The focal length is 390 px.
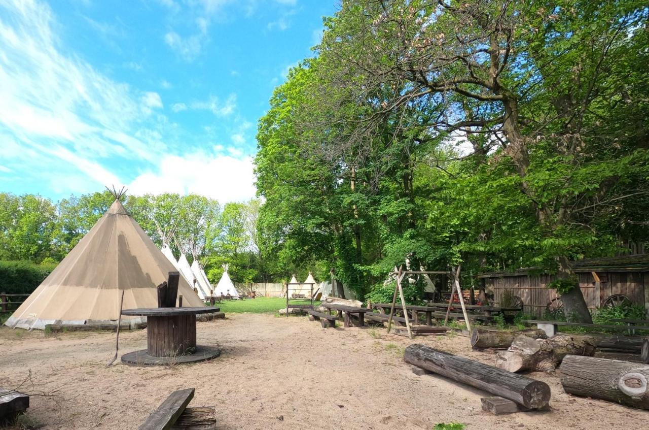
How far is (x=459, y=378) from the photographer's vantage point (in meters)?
5.72

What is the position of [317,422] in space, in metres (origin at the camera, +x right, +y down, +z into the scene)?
(-0.08, 2.29, 4.31)

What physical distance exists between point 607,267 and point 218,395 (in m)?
13.1

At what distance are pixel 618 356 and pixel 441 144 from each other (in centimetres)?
1092

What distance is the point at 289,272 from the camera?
48.0 metres

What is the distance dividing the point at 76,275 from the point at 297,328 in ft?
23.6

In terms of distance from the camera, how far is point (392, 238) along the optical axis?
16.8m

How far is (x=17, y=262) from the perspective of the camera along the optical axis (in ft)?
56.0

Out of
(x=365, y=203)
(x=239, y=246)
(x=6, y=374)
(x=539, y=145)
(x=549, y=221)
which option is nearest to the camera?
(x=6, y=374)

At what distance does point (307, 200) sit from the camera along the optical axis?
18156 mm

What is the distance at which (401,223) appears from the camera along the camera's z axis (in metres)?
17.1

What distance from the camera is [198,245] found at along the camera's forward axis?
46.7 m

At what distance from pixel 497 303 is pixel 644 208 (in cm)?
962

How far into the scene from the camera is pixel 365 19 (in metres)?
10.9

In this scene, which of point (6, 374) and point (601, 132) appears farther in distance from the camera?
point (601, 132)

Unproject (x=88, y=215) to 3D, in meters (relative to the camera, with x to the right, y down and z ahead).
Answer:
(-28.19, 0.06, 46.56)

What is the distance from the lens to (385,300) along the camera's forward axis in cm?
1670

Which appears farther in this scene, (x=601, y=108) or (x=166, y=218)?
(x=166, y=218)

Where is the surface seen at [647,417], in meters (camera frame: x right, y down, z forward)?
(3.69, 2.31, 4.45)

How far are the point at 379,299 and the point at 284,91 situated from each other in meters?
13.3

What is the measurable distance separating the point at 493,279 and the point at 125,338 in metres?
16.3

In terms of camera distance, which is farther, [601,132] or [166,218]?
[166,218]

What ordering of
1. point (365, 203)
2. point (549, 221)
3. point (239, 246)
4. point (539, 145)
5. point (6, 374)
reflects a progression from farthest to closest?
point (239, 246) → point (365, 203) → point (539, 145) → point (549, 221) → point (6, 374)
